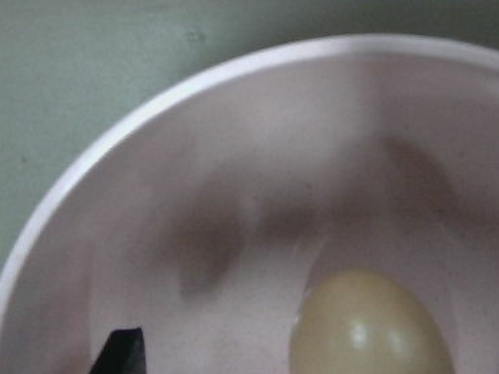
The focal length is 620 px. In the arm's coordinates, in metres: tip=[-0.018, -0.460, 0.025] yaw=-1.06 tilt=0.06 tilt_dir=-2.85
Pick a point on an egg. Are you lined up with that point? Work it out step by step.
Egg: pixel (371, 367)
Going straight down, the gripper lands at: (326, 343)
Offset right in the image ≈ 0.011 m
Offset up in the image ≈ -0.004 m
Image right, in the arm's axes = (cos(yaw), sin(yaw)) = (cos(-1.06), sin(-1.06)) = (0.489, -0.872)
Image up, in the arm's axes = (-sin(yaw), cos(yaw)) = (0.872, 0.489)
Move = offset right × image right + offset up × image up = 0.011 × (0.489, -0.872) + (-0.004) × (0.872, 0.489) = (0.002, -0.012) m
Target = tip + move = (-0.018, -0.460) + (0.002, -0.012) = (-0.016, -0.472) m
Length of the move = √(0.002² + (-0.012)²) = 0.012 m
Lined up (within 0.02 m)? 0.012 < 0.02, so yes
